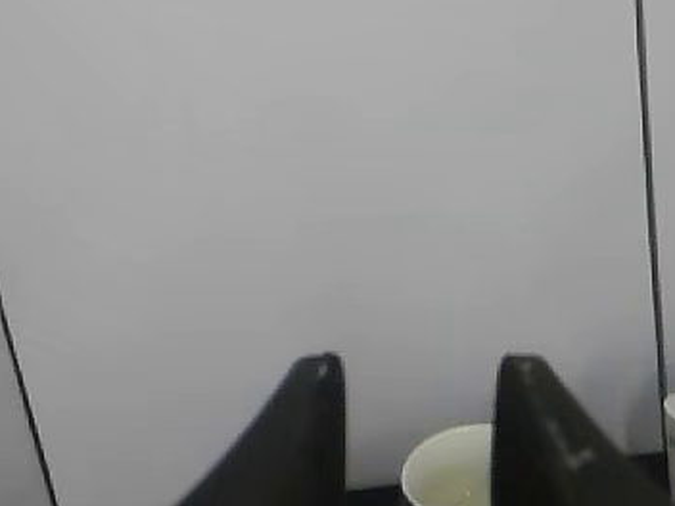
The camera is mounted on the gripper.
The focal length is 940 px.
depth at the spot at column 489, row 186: 56.4 centimeters
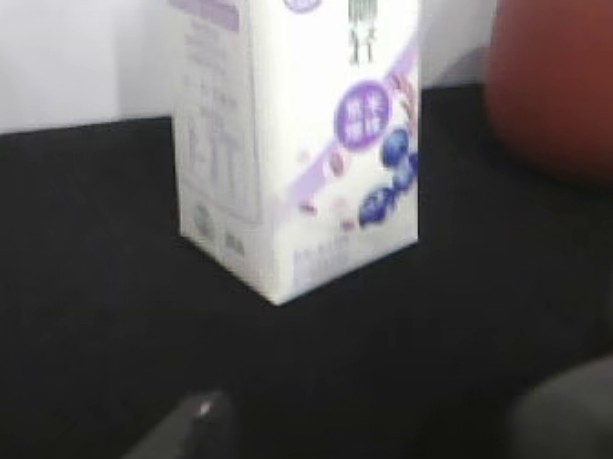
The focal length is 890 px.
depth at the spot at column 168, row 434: 10.2 centimeters
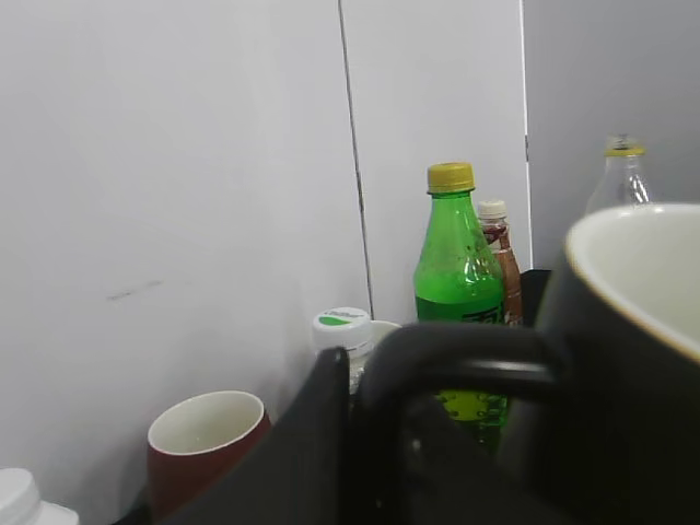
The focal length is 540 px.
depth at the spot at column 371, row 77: 59.2 centimeters
